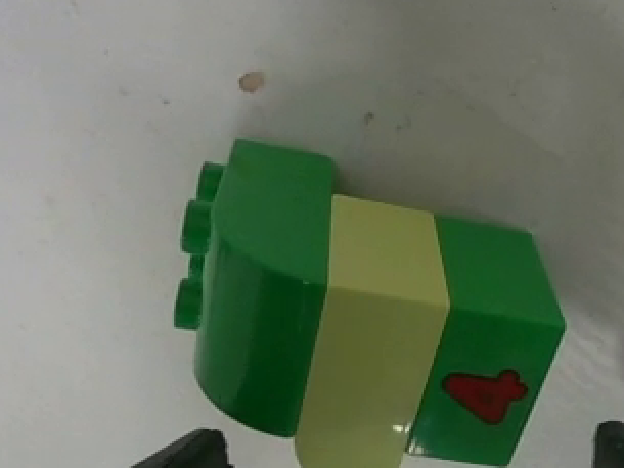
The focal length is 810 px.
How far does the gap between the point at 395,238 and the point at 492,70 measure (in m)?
0.034

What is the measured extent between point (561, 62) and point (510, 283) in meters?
0.039

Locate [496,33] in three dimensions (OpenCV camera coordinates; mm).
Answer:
(32, -34, 140)

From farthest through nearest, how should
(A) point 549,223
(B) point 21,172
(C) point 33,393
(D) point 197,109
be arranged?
(C) point 33,393 > (B) point 21,172 > (D) point 197,109 > (A) point 549,223

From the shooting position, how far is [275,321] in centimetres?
12.5

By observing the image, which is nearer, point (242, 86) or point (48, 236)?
point (242, 86)

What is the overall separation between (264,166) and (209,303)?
0.101ft

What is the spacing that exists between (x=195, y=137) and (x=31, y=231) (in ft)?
0.180

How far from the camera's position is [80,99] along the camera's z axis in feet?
0.600

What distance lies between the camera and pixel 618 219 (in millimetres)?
142

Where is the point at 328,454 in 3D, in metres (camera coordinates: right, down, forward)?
(0.003, 0.038, 0.136)

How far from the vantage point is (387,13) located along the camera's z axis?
14.7 centimetres

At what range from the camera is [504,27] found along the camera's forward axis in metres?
0.139

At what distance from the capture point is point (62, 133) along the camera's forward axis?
188mm

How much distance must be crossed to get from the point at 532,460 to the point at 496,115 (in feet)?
0.249

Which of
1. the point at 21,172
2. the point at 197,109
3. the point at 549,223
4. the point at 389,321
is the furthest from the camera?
the point at 21,172

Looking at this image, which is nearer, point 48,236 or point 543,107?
point 543,107

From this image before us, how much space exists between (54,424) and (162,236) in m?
0.076

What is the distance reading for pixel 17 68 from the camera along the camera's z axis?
0.186 meters

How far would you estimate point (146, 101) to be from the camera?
17.6cm

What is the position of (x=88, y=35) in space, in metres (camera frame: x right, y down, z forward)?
(-0.044, -0.039, 0.176)

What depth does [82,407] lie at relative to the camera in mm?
222

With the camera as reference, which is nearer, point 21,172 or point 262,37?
point 262,37
